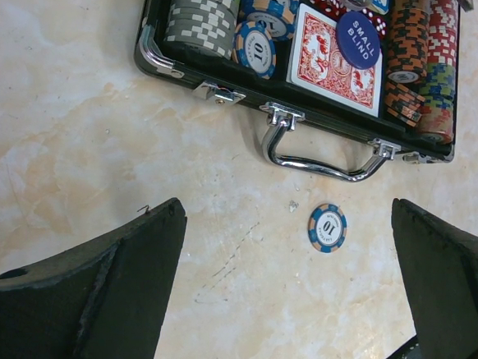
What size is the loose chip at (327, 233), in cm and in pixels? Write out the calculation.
True size ≈ 4.0 cm
Opposite edges: (327, 203), (327, 252)
Size in the image = 252 − 203 = 49 px
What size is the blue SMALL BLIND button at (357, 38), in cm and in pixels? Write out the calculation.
True size ≈ 4.8 cm
Opposite edges: (348, 11), (367, 68)
Size in the image = √((367 − 348)² + (68 − 11)²) = 60 px
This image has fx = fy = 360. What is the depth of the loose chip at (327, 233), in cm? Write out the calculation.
Depth = focal length × true size ÷ size in the image = 360 × 4.0 ÷ 49 = 29.4 cm
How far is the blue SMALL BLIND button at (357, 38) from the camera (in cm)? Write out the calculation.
Depth = focal length × true size ÷ size in the image = 360 × 4.8 ÷ 60 = 28.8 cm
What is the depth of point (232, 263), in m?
0.25
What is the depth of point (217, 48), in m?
0.20
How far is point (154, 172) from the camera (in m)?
0.22
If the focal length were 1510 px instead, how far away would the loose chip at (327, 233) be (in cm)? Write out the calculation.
Depth = focal length × true size ÷ size in the image = 1510 × 4.0 ÷ 49 = 123.3 cm
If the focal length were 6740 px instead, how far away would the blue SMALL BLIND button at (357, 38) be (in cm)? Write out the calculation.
Depth = focal length × true size ÷ size in the image = 6740 × 4.8 ÷ 60 = 539.2 cm
